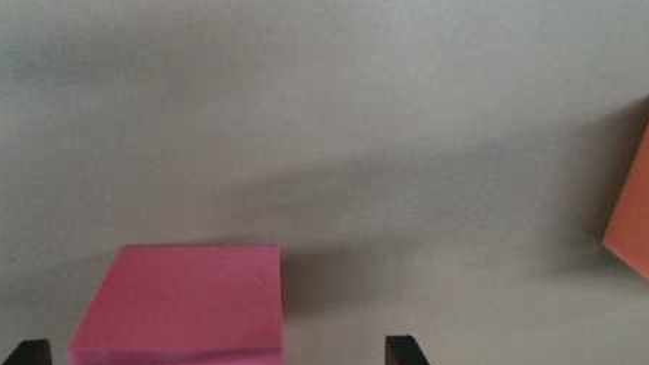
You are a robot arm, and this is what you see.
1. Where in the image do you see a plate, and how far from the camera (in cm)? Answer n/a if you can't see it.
n/a
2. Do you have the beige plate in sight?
no
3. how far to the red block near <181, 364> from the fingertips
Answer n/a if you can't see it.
2.1 cm
